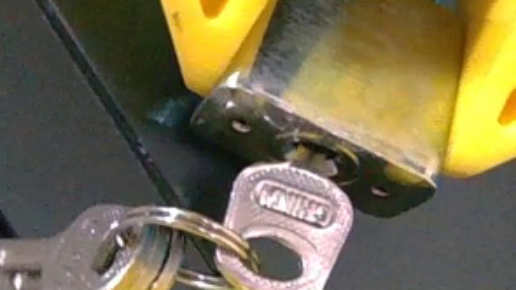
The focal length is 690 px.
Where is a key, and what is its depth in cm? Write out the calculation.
Pixel: (287, 203)
Opposite edges: (228, 210), (336, 256)
Size in pixels = √((336 − 228)² + (256 − 210)²) = 117 px
Actual size ≈ 1.5 cm
Distance from the camera = focal length × actual size ÷ size in pixels = 690 × 1.5 ÷ 117 = 8.8 cm
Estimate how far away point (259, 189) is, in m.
0.086
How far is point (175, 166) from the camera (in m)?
0.100
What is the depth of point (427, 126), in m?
0.081
